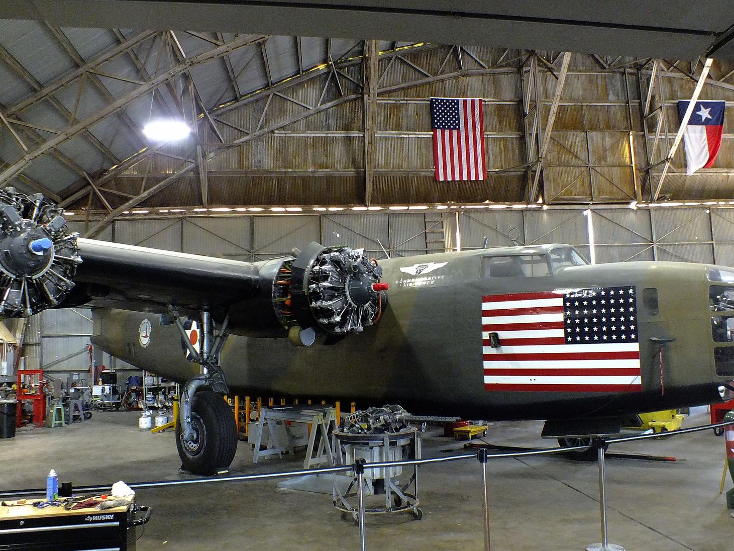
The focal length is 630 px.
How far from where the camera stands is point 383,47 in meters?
29.2

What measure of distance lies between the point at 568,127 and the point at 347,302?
81.1ft

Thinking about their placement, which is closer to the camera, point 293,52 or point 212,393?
point 212,393

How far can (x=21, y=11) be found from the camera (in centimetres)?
184

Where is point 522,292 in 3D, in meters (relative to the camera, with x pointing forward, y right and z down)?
(9.32, 2.33, 0.26)

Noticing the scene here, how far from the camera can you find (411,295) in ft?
34.4

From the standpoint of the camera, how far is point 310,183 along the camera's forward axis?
1146 inches

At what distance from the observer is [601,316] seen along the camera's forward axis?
865 centimetres

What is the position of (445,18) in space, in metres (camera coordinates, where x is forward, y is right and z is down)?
(1.91, 0.24, -0.79)

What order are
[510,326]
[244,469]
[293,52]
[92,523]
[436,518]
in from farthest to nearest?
[293,52] → [244,469] → [510,326] → [436,518] → [92,523]

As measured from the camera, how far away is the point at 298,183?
2905 cm

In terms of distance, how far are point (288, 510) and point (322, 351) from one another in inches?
143

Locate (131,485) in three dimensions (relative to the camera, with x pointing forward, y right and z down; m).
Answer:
(5.23, -1.94, 1.73)

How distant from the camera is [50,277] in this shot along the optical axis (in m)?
6.96

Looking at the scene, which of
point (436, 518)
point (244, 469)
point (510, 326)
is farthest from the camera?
point (244, 469)

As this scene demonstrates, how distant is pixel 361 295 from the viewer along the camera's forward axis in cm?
956

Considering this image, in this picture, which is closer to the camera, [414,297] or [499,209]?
[414,297]

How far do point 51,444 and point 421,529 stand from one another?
11.8m

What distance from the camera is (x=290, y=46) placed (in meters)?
25.5

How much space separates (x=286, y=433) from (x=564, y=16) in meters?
11.8

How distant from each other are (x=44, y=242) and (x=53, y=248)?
19 cm

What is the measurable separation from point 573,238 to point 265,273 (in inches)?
890

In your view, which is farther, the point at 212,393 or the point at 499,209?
the point at 499,209
